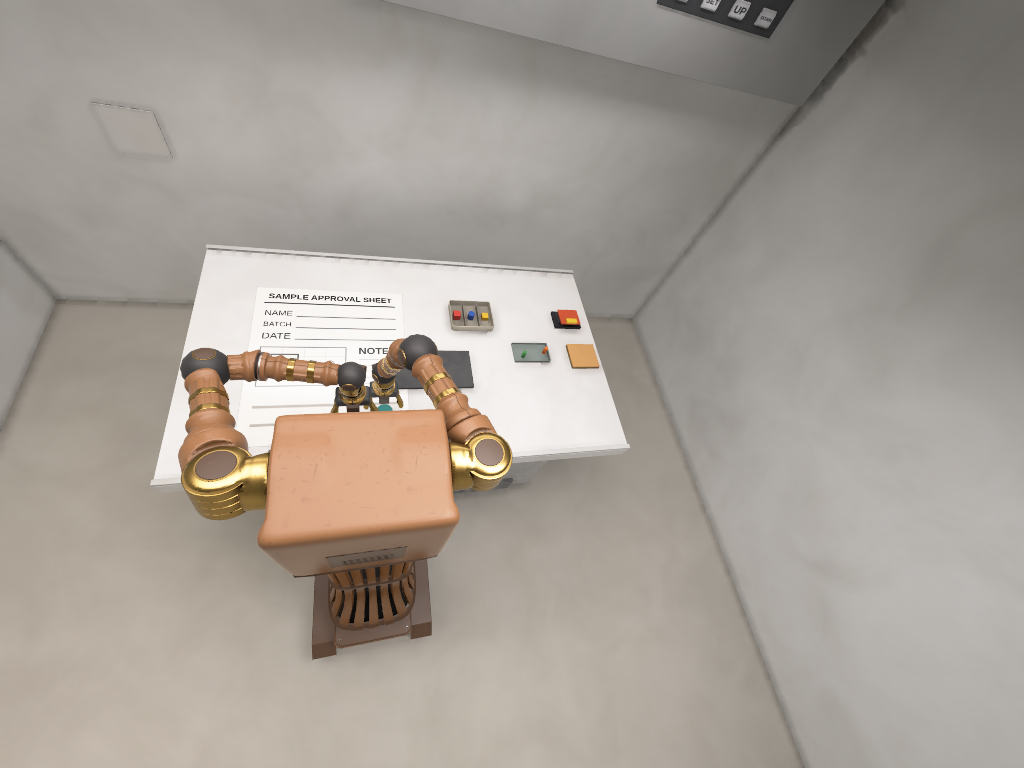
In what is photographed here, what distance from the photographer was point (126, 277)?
2123 millimetres

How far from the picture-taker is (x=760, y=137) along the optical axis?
2053 mm

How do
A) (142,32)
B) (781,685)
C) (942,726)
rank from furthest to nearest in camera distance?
(781,685) > (942,726) > (142,32)

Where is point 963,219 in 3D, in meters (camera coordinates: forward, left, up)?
(1.420, -1.524, 0.555)

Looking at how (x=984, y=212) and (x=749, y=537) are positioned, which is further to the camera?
(x=749, y=537)

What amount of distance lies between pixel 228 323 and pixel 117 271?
1.149 meters

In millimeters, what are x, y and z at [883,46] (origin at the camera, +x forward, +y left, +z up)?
(1629, -1439, 1307)

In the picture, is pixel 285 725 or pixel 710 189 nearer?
pixel 285 725

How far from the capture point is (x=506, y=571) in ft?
6.821

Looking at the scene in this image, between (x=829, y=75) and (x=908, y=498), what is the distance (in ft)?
5.861

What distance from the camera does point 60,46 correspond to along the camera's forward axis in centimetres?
133.0

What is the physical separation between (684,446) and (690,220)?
1.386 m

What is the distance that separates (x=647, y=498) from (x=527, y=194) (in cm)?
182.2

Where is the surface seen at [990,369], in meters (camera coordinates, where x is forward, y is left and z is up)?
(1.365, -1.553, 0.047)

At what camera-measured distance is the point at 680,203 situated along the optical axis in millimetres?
2329

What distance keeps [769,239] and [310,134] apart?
216.0 cm

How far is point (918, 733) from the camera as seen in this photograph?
5.143ft

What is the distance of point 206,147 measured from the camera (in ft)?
5.448

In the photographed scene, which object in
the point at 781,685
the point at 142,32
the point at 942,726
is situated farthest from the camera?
the point at 781,685

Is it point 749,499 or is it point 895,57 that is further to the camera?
point 749,499

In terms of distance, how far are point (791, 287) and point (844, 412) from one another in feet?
2.052

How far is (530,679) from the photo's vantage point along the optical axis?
187.8cm

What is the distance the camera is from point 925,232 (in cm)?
151.7
